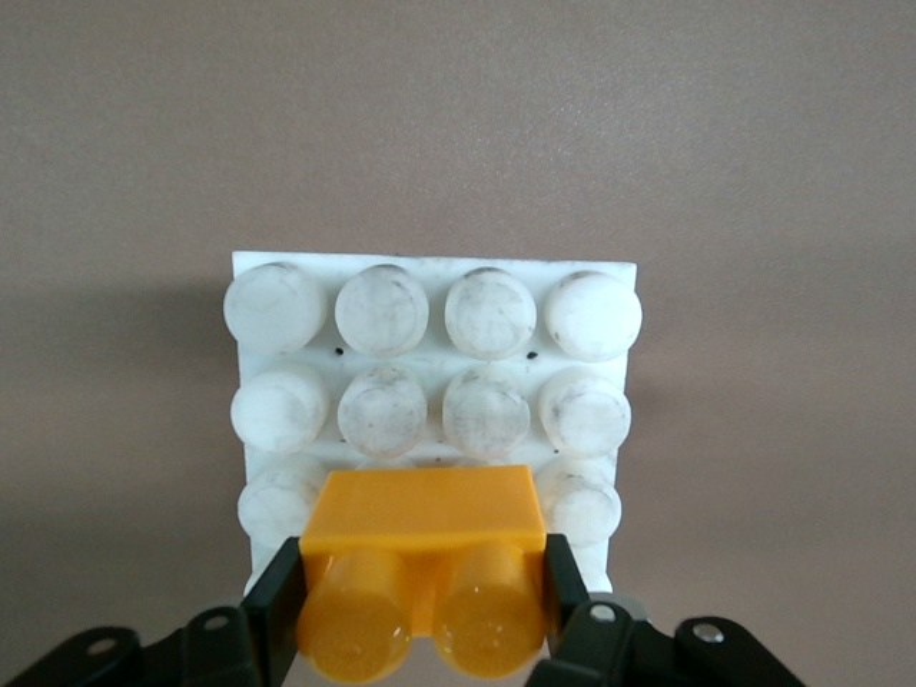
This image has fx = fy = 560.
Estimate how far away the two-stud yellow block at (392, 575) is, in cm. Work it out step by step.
True size ≈ 5.9 cm
Edges: (306, 578), (540, 570)
Apparent size = √((540 - 306)² + (578 - 570)²) = 234 px
Depth = focal length × true size / apparent size = 560 × 5.9 / 234 = 14.1 cm
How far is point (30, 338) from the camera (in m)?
0.180
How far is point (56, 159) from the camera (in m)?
0.168
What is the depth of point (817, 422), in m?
0.199
